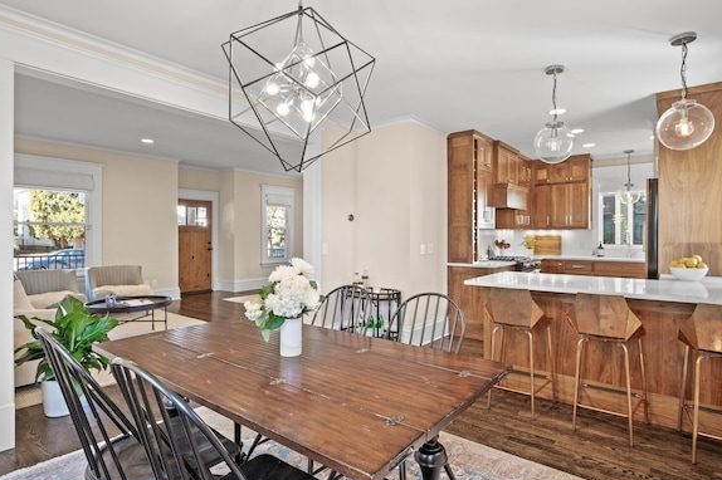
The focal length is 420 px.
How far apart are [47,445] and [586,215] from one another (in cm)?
736

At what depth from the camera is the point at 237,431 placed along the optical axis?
220 centimetres

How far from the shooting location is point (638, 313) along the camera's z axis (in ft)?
9.49

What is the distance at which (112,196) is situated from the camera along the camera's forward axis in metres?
7.05

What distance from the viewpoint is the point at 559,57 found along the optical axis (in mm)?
3075

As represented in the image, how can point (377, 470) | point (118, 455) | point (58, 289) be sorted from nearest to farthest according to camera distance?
1. point (377, 470)
2. point (118, 455)
3. point (58, 289)

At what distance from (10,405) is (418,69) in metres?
3.58

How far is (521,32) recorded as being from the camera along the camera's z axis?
8.86 feet

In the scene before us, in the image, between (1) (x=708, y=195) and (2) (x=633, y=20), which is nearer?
(2) (x=633, y=20)

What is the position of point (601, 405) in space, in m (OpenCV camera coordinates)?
(1.77, 1.21, 3.02)

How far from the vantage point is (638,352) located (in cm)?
289

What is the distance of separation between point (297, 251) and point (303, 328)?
7903 millimetres

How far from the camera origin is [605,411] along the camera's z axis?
299 centimetres

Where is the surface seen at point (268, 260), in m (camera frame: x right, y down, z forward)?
(-2.13, 0.48, 9.61)

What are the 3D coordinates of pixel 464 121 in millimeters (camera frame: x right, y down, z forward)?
(1215, -1390, 4818)

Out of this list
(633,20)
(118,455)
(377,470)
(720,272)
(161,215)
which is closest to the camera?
(377,470)

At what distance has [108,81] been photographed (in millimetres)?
2936

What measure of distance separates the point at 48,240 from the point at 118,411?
6.60 m

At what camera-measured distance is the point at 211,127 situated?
5.47 metres

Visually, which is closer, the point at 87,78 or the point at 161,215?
the point at 87,78

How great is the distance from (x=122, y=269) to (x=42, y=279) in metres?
1.11

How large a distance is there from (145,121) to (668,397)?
596 centimetres

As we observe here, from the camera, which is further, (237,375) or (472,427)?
(472,427)
